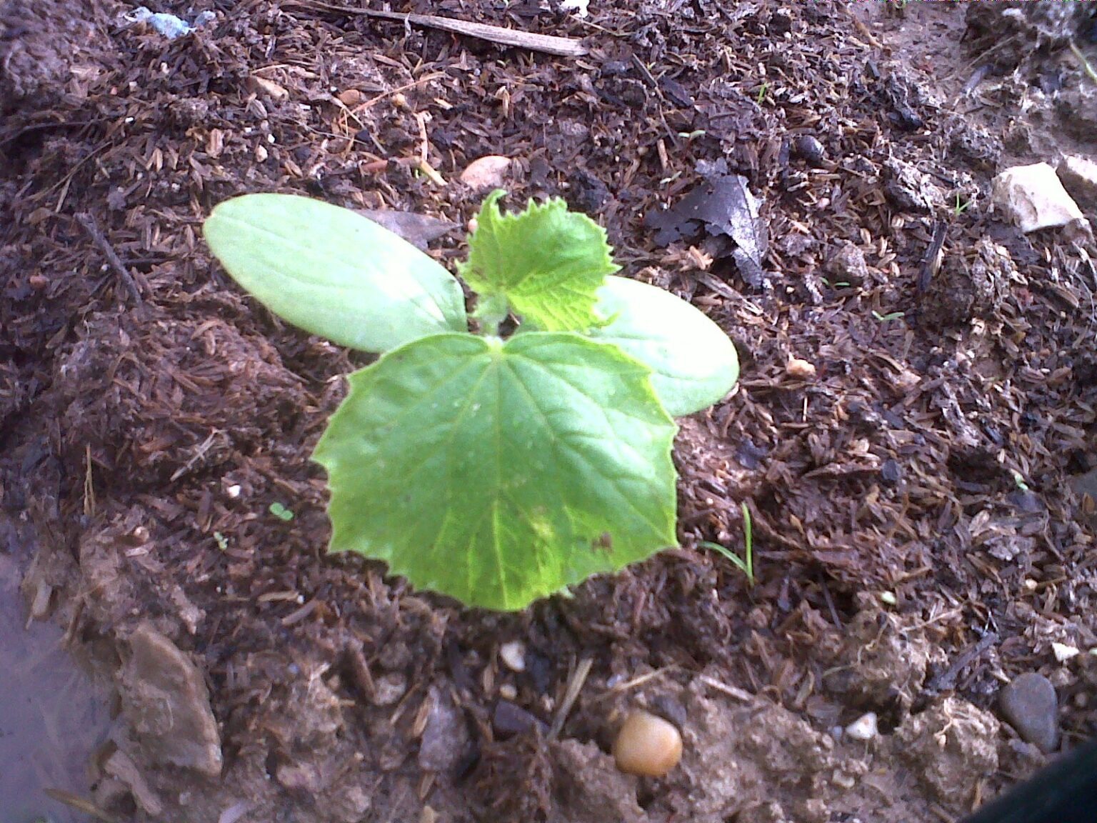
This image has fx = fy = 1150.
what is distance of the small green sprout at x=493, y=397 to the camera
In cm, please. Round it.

approximately 17 cm

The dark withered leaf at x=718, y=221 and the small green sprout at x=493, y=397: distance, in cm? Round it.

approximately 9 cm

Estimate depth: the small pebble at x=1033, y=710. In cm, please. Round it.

approximately 20 cm

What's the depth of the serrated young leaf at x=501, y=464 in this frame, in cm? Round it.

approximately 17 cm

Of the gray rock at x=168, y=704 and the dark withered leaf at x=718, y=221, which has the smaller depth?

the gray rock

